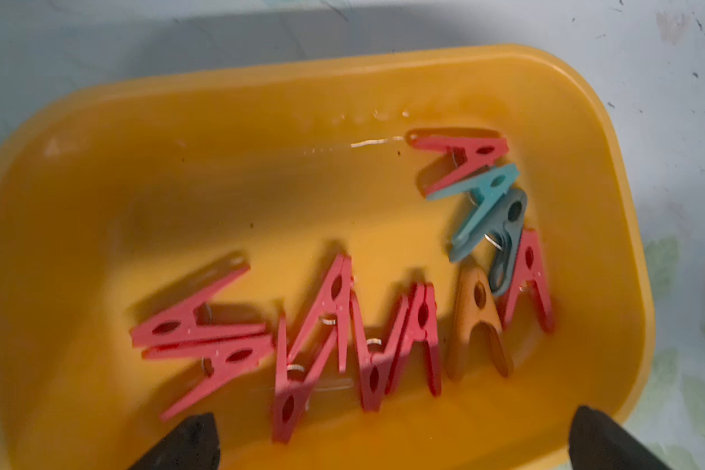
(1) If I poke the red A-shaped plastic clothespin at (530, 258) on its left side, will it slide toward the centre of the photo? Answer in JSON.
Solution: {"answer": "no"}
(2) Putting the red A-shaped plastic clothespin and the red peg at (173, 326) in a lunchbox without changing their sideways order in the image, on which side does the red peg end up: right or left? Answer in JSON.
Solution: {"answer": "left"}
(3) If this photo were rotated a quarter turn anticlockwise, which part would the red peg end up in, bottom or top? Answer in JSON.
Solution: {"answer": "bottom"}
